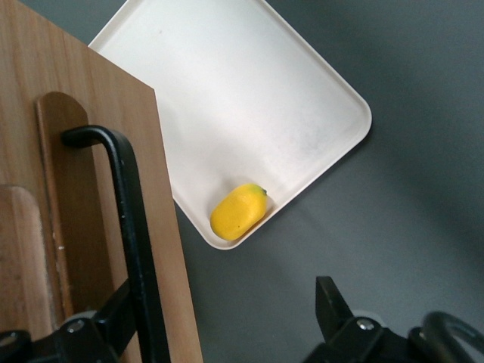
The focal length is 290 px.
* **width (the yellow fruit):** 48 mm
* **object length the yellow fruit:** 80 mm
